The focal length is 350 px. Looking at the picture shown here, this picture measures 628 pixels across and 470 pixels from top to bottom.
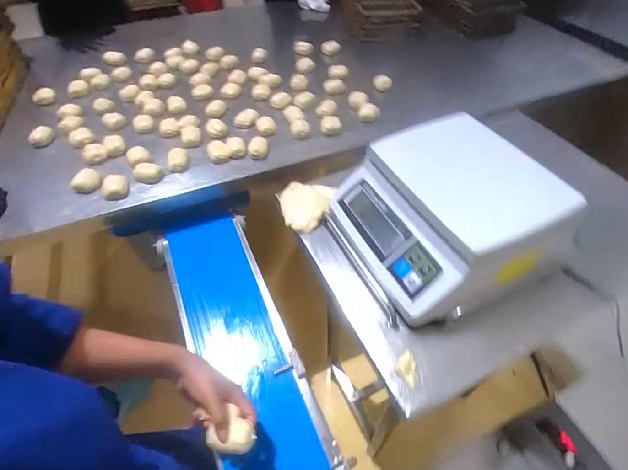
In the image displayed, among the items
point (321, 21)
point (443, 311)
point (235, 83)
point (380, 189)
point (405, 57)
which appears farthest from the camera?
point (321, 21)

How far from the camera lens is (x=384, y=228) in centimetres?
50.3

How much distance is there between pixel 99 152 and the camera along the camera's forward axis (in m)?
0.835

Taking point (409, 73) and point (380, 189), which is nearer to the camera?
point (380, 189)

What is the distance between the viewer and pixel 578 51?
111.6 cm

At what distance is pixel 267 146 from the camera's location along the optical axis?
2.765 feet

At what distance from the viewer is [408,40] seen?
4.090 ft

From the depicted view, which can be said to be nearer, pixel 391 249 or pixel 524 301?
pixel 391 249

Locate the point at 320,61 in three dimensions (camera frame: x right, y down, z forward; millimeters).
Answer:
(21, -583, 1183)

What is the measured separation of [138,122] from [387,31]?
86.3cm

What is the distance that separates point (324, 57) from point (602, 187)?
2.937 feet

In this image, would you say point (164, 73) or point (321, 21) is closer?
point (164, 73)

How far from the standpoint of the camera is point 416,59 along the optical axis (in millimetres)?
1302

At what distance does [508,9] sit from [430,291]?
46.02 inches

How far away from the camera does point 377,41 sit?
4.016ft

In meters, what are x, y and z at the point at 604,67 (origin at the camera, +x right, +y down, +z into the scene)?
(0.874, -0.504, 1.062)

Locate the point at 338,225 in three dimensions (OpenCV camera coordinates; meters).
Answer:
(0.038, -0.016, 0.560)

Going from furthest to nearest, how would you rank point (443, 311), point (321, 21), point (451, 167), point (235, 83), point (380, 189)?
point (321, 21) → point (235, 83) → point (451, 167) → point (380, 189) → point (443, 311)

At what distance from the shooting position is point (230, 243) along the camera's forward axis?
799 mm

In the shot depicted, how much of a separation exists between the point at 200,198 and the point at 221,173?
73 mm

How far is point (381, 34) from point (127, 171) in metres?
0.934

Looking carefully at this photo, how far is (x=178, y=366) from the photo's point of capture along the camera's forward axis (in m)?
0.467

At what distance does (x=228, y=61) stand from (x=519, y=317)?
1.090m
